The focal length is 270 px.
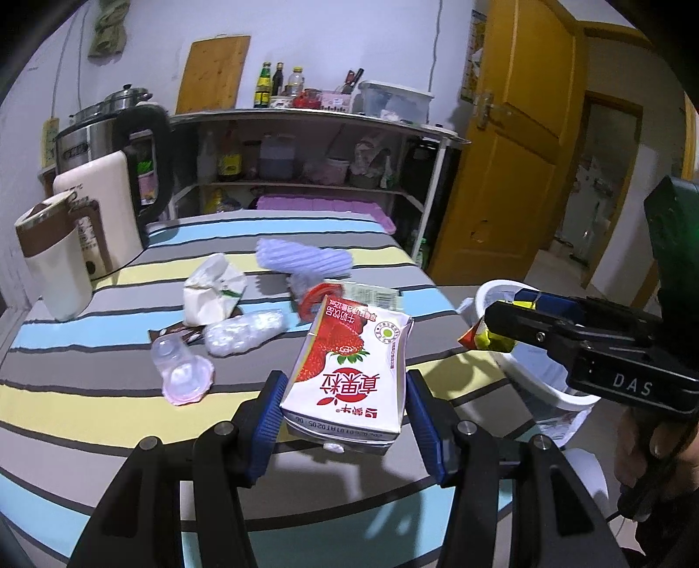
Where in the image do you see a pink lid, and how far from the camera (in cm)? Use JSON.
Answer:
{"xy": [181, 372], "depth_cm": 17.8}

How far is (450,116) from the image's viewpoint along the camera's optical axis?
1120 mm

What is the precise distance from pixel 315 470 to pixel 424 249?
1.166m

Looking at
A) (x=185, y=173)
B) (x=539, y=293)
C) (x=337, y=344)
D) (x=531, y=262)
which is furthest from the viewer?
(x=531, y=262)

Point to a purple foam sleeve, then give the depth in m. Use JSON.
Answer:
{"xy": [306, 262], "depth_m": 0.265}

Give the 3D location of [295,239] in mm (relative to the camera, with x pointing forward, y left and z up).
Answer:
(382, 75, 97)

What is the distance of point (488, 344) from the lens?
155mm

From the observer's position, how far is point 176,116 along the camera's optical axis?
0.591 metres

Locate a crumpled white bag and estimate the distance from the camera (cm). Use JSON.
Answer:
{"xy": [214, 293], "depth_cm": 21.0}

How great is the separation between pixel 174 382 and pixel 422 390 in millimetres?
180

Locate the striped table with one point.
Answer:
(87, 393)

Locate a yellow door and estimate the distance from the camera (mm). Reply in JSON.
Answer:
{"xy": [511, 165], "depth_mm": 953}

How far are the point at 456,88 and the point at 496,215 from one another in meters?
0.756

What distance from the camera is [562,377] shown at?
32.4cm

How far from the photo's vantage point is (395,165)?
3.974ft

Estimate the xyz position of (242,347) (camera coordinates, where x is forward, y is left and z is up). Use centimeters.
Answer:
(20.6, 8.5, -3.4)

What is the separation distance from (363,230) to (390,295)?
0.205 metres

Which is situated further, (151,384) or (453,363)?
(453,363)

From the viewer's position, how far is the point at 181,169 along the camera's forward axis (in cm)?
83.4

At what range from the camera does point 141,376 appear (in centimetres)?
17.0

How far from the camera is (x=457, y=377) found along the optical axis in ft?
0.737

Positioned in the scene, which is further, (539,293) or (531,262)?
(531,262)
